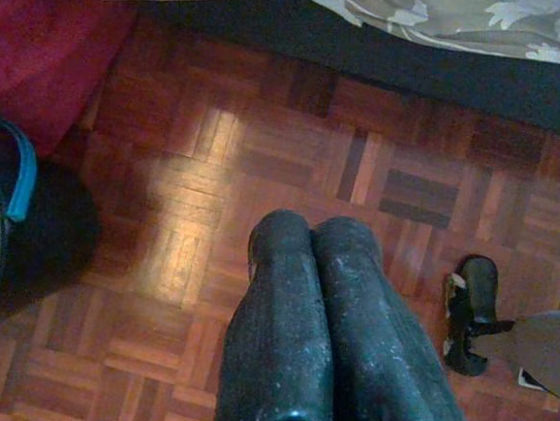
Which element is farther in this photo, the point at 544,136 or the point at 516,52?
the point at 544,136

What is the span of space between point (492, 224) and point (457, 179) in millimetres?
99

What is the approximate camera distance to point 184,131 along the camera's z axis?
2.210 feet

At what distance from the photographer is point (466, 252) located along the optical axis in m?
0.677

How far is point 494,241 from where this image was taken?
676 millimetres

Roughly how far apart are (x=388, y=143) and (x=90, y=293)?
1.916ft

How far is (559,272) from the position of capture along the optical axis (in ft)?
2.215

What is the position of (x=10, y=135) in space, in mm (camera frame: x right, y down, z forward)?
(-313, -87, 447)

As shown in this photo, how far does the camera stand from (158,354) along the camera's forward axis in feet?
2.234

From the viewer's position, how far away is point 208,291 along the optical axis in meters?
0.678

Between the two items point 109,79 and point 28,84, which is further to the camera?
point 109,79

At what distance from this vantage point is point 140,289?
678 mm

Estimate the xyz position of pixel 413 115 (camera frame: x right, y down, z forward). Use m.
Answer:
(0.230, -0.164, 0.676)

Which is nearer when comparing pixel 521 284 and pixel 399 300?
pixel 399 300

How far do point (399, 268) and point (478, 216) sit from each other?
0.537ft

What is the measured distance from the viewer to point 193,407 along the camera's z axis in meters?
0.683

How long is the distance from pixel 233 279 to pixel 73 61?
16.33 inches
